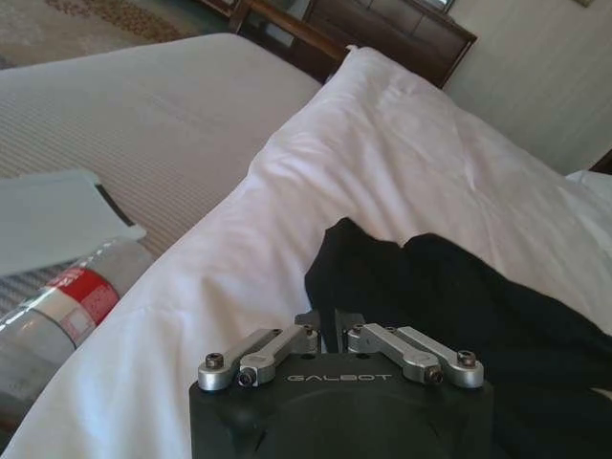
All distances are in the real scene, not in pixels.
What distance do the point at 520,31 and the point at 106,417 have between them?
3573mm

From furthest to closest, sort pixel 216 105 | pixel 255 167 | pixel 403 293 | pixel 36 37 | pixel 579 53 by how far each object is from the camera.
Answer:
pixel 579 53 → pixel 36 37 → pixel 216 105 → pixel 255 167 → pixel 403 293

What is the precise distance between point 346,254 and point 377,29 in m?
2.797

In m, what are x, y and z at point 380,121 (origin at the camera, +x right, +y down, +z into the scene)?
(0.147, -0.231, 0.769)

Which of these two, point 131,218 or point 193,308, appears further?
point 131,218

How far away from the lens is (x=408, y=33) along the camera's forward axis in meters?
2.631

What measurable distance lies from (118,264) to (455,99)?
3.369 m

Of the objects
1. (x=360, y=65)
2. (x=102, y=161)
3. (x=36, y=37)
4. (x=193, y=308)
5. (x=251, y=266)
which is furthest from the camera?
(x=36, y=37)

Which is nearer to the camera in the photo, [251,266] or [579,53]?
[251,266]

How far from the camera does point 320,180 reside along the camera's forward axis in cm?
43.2

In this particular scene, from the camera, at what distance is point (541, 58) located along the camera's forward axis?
2906mm

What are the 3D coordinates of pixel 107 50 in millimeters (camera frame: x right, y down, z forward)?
(-976, -899, 1814)

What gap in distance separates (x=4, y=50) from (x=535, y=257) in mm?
1886

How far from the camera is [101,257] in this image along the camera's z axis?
360 mm

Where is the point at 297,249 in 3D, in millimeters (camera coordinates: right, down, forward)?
(-9, 12, 309)

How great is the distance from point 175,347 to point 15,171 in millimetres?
400

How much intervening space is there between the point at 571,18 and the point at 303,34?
2.480m

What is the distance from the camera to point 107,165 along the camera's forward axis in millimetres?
540

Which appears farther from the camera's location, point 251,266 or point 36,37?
point 36,37

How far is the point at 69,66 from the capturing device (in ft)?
2.286

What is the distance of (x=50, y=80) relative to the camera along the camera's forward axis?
0.631 m

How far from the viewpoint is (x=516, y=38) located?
2879mm

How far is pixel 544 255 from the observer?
1.975ft
